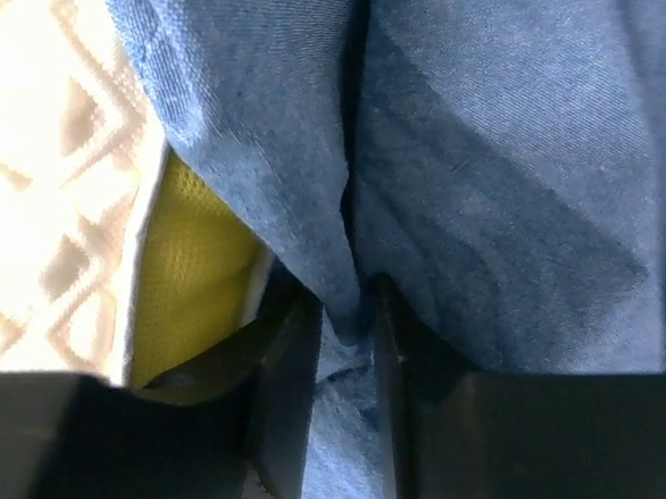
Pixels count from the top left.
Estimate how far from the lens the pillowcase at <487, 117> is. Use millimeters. around 103 millimeters
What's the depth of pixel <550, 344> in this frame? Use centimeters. around 11.7 centimeters
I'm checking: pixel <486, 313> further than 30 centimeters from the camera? nope
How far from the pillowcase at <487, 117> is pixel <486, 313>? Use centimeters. around 4.6 centimeters
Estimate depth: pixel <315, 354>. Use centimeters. around 13.1 centimeters
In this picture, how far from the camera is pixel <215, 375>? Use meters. around 0.079 meters
